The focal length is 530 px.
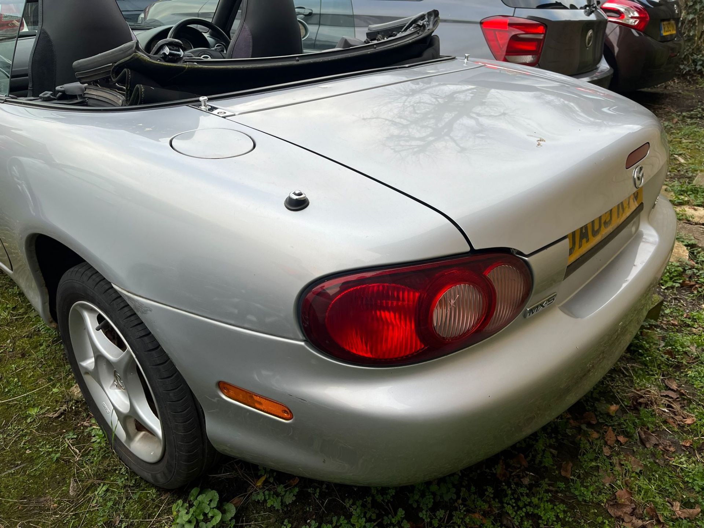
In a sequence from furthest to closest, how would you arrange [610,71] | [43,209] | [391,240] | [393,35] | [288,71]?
[610,71], [393,35], [288,71], [43,209], [391,240]

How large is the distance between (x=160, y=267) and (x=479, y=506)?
1.22 metres

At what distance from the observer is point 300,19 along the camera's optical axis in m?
2.89

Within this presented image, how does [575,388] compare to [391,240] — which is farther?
[575,388]

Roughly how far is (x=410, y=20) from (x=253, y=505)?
2257mm

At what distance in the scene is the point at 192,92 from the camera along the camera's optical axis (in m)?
1.77

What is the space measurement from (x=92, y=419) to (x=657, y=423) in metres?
2.15

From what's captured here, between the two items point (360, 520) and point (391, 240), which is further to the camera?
point (360, 520)

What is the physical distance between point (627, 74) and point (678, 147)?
861mm

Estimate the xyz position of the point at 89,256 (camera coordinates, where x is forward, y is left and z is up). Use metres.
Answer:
(1.45, 0.72, 0.02)

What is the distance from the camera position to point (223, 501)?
1710 mm

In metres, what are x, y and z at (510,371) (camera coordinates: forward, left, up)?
(1.20, -0.36, -0.24)

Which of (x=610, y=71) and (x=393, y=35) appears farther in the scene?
(x=610, y=71)

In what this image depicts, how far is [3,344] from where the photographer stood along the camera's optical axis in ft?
8.09

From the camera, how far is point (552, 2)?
370 cm

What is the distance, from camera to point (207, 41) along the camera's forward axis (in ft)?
9.36

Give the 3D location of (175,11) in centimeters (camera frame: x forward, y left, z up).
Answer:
(290, 97, 138)

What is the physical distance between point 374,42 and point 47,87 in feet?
4.36

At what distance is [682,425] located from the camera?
197cm

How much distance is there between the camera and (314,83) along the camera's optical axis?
6.19 feet

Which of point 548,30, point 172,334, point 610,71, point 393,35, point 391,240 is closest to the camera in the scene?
point 391,240

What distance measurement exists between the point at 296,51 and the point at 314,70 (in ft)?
1.91

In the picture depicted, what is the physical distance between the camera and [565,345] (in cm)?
131
